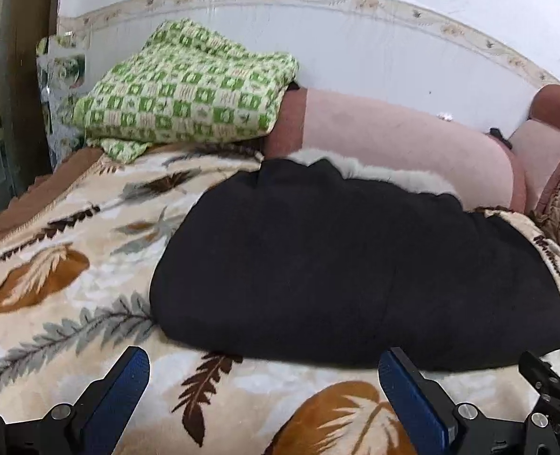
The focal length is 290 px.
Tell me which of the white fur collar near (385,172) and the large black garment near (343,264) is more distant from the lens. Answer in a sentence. It would be the white fur collar.
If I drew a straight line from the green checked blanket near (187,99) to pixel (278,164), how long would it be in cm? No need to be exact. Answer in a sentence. That's roughly 36 cm.
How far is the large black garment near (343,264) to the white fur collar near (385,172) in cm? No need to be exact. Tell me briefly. Around 34 cm.
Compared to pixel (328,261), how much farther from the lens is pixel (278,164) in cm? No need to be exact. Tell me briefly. Around 11 cm deeper.
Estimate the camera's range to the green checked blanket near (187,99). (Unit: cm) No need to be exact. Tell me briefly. 56 cm, roughly.
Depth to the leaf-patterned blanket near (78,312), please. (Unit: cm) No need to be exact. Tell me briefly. About 22 cm.
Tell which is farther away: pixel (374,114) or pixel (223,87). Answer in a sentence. Pixel (374,114) is the farther one.
